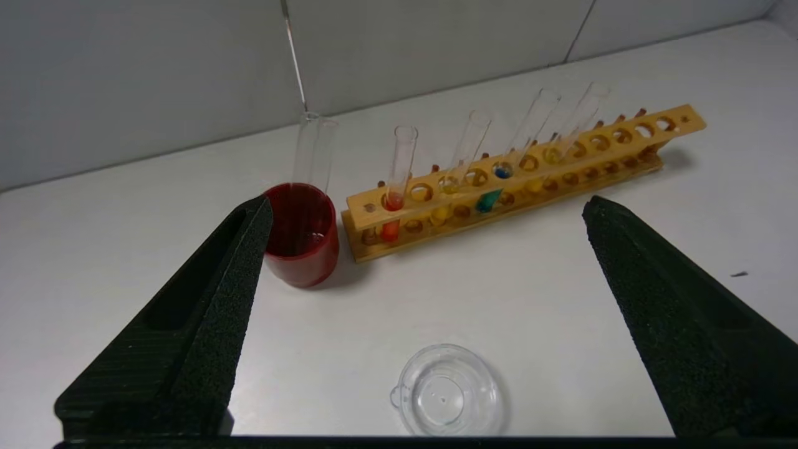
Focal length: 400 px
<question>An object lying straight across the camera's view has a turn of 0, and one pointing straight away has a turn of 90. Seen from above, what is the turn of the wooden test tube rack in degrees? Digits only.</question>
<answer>21</answer>
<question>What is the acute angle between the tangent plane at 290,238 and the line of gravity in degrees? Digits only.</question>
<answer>27</answer>
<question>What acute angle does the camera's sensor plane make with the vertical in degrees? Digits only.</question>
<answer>61</answer>
